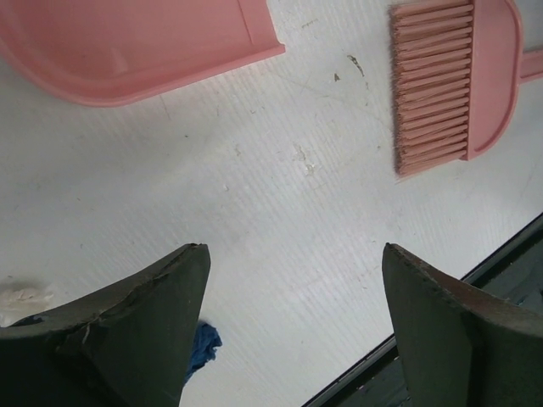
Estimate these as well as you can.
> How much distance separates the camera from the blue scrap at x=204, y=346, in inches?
10 in
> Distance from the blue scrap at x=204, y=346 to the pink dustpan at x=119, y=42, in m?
0.19 m
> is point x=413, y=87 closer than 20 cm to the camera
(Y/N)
N
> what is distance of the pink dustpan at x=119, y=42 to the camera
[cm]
19 cm
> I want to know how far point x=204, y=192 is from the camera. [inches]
9 in
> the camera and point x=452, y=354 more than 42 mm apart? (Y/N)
Y
